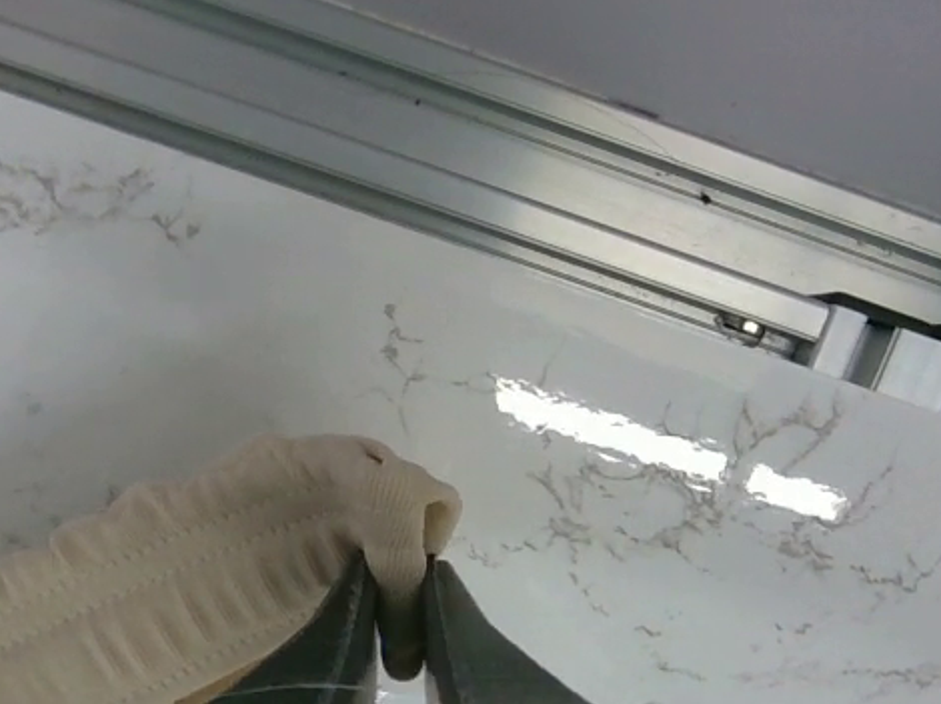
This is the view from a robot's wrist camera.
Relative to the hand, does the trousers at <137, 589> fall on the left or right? Left
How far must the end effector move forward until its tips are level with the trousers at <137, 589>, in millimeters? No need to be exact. 12 mm
